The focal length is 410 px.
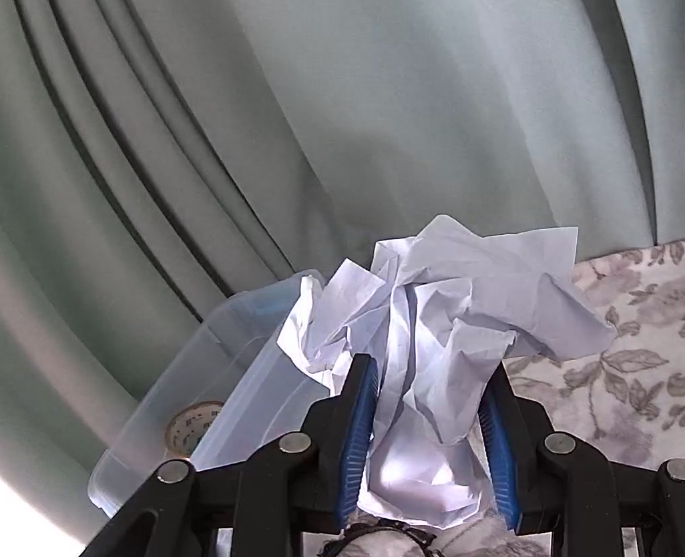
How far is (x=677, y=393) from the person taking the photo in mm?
213

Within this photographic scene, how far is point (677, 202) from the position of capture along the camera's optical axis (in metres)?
0.273

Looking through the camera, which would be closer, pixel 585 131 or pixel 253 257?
pixel 585 131

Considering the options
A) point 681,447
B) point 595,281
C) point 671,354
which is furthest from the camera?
point 595,281

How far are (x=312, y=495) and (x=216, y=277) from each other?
0.514 metres

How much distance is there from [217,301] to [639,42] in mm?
565

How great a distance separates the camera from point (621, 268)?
332 millimetres

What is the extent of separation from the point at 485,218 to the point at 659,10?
9.31 inches

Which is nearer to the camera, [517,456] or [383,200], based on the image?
[517,456]

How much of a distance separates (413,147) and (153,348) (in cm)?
41.6

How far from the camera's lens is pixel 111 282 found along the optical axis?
1.544 ft

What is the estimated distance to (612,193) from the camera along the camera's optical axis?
0.935 feet

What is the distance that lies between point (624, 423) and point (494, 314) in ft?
0.744

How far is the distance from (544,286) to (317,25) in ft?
0.958

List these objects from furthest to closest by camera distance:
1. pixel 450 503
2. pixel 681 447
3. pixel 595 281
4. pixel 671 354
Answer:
pixel 595 281, pixel 671 354, pixel 681 447, pixel 450 503

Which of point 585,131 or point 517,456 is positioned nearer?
point 517,456

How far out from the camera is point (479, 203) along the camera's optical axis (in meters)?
0.342

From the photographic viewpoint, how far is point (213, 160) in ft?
1.467

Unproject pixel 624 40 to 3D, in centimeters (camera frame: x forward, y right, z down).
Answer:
(20.6, 19.7, -17.3)

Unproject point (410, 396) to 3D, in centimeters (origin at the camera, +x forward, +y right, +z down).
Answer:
(10.1, 1.7, 3.0)

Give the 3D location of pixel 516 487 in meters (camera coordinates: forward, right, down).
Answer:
(0.065, 0.031, 0.040)

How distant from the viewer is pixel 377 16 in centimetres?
26.4

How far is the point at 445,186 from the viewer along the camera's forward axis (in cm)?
34.9
